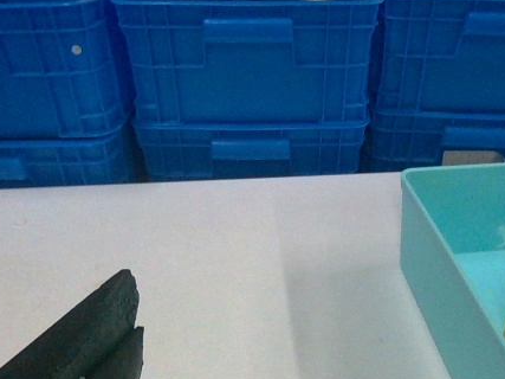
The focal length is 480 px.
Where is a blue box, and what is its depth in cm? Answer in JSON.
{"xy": [180, 151], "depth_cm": 64.1}
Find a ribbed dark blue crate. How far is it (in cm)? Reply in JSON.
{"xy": [277, 58], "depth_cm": 57.9}
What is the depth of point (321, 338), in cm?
39.3
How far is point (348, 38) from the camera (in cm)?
57.1
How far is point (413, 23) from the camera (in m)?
0.605
